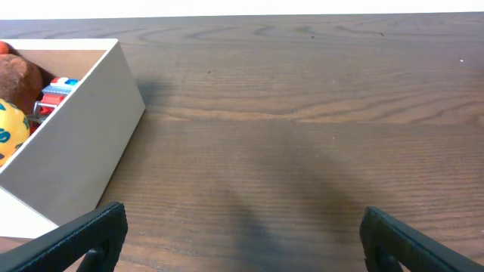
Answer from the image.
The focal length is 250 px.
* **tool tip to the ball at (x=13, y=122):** 224 mm.
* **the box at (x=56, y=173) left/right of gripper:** Left.
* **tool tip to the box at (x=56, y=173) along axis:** 90 mm.
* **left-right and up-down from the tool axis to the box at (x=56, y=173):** 146 mm left; 36 mm down.
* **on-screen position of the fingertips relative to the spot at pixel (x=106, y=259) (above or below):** Above.
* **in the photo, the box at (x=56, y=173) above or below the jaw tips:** Above.
